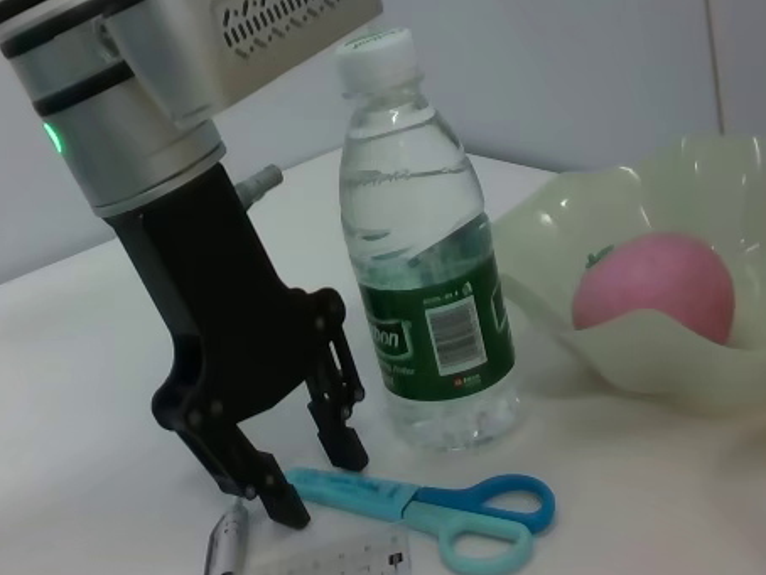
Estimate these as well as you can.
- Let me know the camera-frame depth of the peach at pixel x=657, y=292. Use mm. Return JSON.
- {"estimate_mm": 421}
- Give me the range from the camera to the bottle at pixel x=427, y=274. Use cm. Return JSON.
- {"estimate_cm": 40}
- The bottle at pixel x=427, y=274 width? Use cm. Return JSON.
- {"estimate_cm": 6}
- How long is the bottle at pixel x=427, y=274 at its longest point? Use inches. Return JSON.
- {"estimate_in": 7}
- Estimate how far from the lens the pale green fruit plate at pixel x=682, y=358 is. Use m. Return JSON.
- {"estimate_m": 0.39}
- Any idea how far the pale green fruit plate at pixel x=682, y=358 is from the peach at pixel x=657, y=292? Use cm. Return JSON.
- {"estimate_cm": 4}
